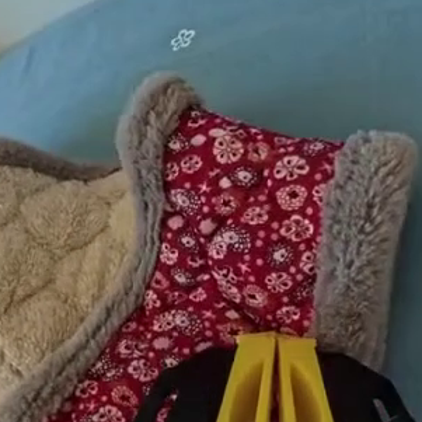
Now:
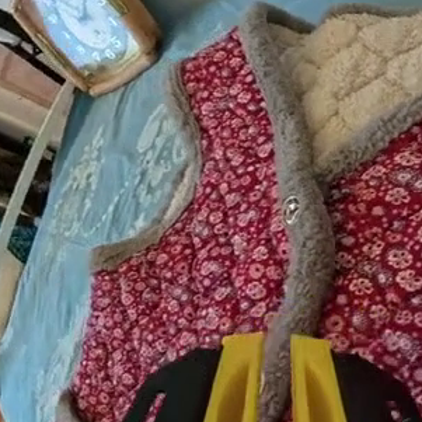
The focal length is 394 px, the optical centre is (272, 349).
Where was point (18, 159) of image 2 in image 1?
out of view
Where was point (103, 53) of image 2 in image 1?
out of view
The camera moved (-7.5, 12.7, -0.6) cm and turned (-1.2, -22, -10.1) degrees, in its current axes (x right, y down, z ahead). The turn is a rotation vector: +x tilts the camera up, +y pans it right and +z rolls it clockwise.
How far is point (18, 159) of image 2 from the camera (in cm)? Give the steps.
Match in image 1: out of view, so can't triangulate
Depth ≈ 136.1 cm
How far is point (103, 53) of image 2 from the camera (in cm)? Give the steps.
Match in image 1: out of view, so can't triangulate
Depth ≈ 58.0 cm
